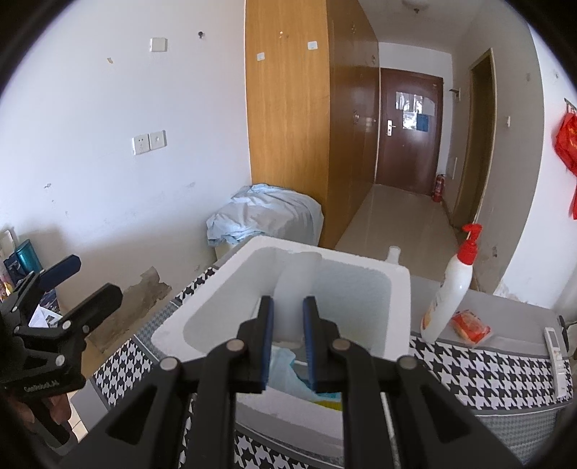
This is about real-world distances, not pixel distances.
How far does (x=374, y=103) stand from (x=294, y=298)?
3.096 m

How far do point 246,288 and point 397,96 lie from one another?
3.730 m

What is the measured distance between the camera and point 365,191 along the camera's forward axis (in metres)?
2.764

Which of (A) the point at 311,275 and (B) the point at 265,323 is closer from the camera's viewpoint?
(B) the point at 265,323

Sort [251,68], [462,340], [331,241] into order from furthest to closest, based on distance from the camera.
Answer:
[331,241]
[251,68]
[462,340]

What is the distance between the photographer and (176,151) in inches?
37.57

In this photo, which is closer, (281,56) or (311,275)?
(311,275)

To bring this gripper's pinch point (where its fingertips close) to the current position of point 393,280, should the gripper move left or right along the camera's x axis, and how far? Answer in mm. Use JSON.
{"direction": "right", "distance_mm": 97}

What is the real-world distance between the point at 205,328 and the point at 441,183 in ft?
11.967

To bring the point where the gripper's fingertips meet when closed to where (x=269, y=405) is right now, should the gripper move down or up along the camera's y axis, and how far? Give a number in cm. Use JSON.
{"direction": "down", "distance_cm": 5.3}

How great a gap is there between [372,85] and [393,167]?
4.854 ft

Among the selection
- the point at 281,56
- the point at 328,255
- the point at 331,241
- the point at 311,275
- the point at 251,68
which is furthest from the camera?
the point at 331,241

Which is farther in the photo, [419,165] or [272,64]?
[419,165]

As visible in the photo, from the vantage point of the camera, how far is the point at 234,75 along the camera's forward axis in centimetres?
107.3

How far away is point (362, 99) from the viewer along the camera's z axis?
67.18 inches

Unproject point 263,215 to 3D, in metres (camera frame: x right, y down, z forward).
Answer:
(-0.145, -0.168, 1.230)

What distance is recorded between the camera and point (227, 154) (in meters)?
1.280

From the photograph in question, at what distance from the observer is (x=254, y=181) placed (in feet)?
5.150

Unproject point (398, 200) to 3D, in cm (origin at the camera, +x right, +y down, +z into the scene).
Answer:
(155.1, -63.1, 280.9)

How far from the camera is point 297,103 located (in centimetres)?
112.7

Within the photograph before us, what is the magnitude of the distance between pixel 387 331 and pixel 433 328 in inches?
8.06

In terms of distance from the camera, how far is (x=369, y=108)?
6.738ft

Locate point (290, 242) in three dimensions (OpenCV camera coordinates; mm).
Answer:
(2, -3, 248)

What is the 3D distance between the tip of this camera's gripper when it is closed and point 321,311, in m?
0.136

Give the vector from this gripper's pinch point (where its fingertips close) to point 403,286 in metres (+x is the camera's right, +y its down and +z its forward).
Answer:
(0.103, 0.001, 0.050)

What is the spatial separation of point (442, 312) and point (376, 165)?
3.579 meters

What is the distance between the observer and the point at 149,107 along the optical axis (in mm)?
722
